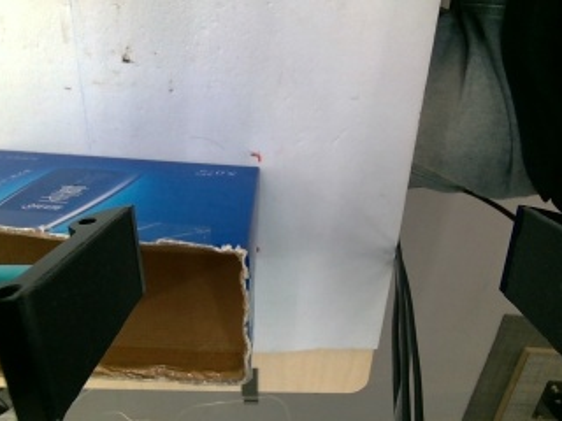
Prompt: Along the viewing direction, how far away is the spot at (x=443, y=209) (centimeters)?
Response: 105.7 cm.

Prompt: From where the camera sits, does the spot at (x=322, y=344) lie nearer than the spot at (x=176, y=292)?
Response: No.

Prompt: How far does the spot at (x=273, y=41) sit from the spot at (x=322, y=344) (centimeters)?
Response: 32.3 cm.

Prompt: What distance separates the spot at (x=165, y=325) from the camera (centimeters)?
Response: 29.1 cm.

